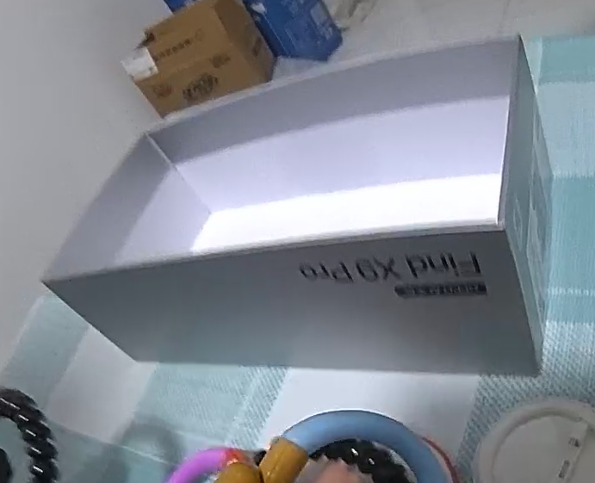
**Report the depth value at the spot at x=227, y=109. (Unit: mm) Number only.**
233

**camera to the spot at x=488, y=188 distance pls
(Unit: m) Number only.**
0.203

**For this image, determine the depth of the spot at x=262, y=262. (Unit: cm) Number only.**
14.2

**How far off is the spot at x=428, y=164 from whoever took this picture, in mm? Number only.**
216

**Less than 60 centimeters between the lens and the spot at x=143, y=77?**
Nope.

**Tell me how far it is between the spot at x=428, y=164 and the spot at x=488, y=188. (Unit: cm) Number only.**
2.7

